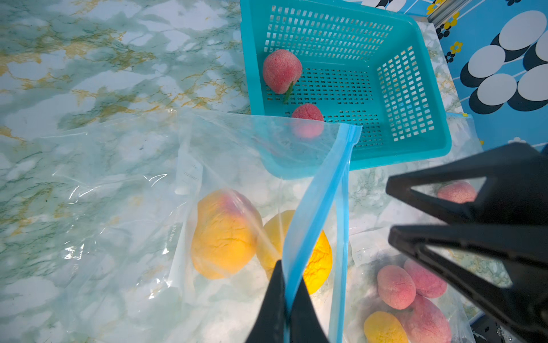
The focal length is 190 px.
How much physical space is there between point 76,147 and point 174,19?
0.25 m

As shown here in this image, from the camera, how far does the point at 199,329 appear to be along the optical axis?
266 mm

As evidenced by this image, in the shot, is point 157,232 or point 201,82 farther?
point 201,82

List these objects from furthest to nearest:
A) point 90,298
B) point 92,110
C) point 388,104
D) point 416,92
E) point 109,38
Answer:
point 388,104 > point 416,92 > point 109,38 > point 92,110 > point 90,298

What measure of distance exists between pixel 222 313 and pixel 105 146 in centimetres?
27.9

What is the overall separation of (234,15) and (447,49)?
2.210 ft

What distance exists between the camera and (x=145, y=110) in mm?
296

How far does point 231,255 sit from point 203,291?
0.428 feet

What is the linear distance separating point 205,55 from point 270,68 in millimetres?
125

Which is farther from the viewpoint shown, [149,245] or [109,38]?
[109,38]

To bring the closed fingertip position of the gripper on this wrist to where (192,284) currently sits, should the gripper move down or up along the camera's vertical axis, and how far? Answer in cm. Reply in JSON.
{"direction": "down", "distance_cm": 11.4}

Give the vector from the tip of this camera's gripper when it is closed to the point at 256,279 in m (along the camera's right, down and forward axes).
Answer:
(-0.042, 0.123, 0.204)

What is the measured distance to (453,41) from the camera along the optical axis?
1.958 ft

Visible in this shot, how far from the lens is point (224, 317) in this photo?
0.28 metres

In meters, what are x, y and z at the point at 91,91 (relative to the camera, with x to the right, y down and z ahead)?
(-0.280, -0.095, 0.279)

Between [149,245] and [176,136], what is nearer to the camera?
[149,245]

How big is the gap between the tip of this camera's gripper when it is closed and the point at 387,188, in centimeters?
10.3

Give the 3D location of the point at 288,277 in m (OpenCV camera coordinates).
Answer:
(0.003, 0.044, 0.078)

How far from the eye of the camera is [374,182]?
40.8cm

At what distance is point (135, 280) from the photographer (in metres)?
0.25

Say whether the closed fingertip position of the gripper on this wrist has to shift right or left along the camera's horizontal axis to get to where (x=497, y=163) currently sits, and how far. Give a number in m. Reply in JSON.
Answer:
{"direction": "right", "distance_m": 0.131}

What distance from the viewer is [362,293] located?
35.0 cm

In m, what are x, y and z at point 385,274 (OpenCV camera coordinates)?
(0.184, 0.189, 0.343)

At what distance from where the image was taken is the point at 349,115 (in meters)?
0.42

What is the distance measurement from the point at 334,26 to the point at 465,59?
522mm

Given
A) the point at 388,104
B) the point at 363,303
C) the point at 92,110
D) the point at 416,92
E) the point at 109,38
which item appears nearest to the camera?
the point at 92,110

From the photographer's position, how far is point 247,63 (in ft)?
0.82
